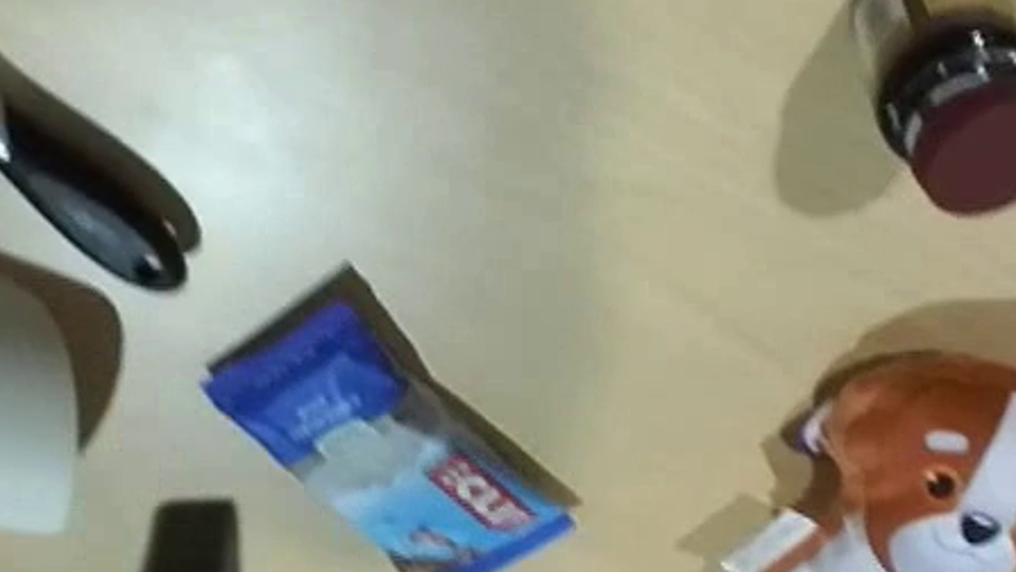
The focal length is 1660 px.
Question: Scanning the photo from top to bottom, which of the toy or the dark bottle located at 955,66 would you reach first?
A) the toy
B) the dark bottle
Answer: B) the dark bottle

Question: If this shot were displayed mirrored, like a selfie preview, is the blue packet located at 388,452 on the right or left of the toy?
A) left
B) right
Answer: B) right

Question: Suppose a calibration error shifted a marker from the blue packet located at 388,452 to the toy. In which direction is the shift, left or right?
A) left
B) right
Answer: B) right

